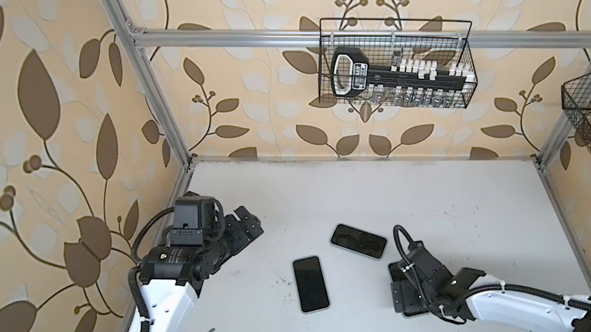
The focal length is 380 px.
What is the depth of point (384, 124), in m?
1.16
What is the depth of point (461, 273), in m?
0.68
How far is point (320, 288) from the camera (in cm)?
93.8
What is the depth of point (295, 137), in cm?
119.7
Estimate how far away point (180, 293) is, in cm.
48.7
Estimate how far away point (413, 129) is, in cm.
117.2
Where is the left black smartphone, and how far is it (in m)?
(313, 295), 0.925 m
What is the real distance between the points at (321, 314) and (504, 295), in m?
0.47
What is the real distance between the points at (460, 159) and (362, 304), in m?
0.62
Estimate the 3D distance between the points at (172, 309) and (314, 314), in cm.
48.0
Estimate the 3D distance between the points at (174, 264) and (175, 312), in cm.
7.0
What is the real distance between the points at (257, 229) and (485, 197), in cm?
73.0
